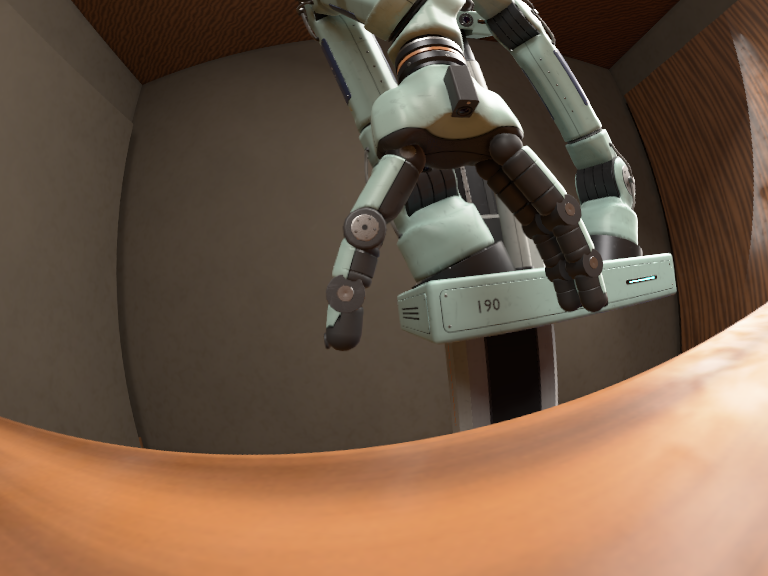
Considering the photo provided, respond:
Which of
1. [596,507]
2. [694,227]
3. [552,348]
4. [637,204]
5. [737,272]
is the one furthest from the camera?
[637,204]

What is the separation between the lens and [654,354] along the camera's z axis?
76.90 inches

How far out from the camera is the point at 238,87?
6.085ft

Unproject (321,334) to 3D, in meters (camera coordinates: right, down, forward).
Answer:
(-0.358, 0.267, 1.773)

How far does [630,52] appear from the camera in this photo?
180.3 centimetres

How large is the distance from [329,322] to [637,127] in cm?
356.5

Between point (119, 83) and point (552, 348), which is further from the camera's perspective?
point (119, 83)

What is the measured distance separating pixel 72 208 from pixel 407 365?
2.245 m

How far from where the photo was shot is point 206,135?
1.809 metres

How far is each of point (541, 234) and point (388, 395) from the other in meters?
1.693

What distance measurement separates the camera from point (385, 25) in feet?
0.694

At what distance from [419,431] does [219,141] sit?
2.316 metres

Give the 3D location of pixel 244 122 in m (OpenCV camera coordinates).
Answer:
(-0.969, -1.149, 1.837)

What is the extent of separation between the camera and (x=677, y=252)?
188.9 cm

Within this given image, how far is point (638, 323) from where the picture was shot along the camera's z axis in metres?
1.956

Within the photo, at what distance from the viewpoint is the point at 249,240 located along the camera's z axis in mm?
1781

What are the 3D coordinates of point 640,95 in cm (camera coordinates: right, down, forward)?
(238.0, -178.6, 184.4)

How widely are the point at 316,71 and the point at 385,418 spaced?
2.423 m

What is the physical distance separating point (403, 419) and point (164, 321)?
1.641 metres

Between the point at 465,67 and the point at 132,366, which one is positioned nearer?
the point at 465,67

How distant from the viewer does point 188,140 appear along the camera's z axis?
1.796m

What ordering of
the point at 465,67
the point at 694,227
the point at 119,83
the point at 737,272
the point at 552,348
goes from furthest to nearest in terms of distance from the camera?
the point at 694,227
the point at 119,83
the point at 737,272
the point at 552,348
the point at 465,67

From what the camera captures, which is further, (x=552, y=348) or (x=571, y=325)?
(x=571, y=325)
